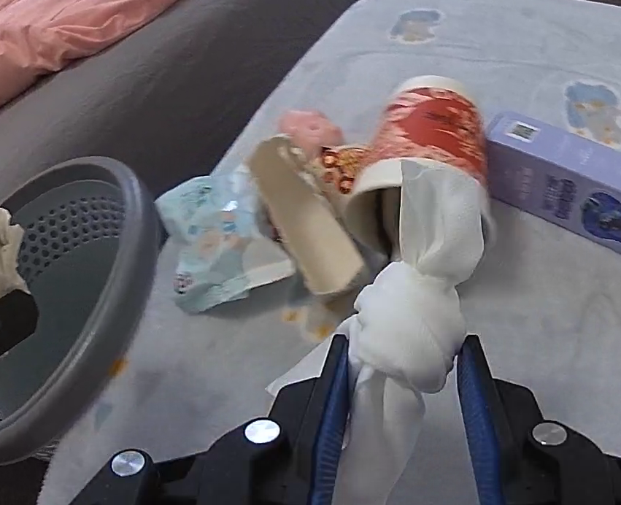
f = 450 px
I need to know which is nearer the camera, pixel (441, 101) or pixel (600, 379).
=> It's pixel (600, 379).
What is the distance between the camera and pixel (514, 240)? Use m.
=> The depth is 0.228 m.
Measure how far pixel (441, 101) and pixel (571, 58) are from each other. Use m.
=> Roughly 0.228 m.
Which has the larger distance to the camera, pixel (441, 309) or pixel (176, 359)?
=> Pixel (176, 359) is further.
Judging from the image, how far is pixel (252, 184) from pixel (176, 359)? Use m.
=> Roughly 0.118 m in a straight line.
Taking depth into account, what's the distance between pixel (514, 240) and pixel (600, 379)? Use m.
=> Looks like 0.092 m.
